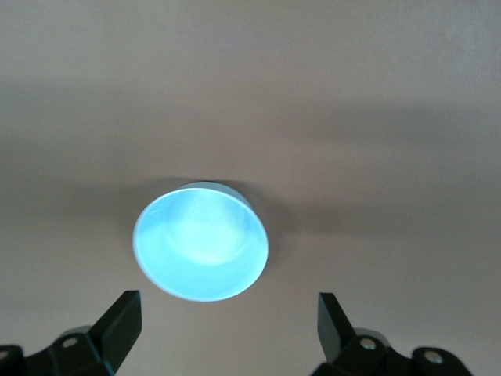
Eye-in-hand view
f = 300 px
[request] What is the depth value of the blue bowl at <200, 240>, in m?
[reply] 0.317 m.
[request] Is the blue bowl at <200, 240> to your left, gripper-wise? Reply YES or NO.
[reply] YES
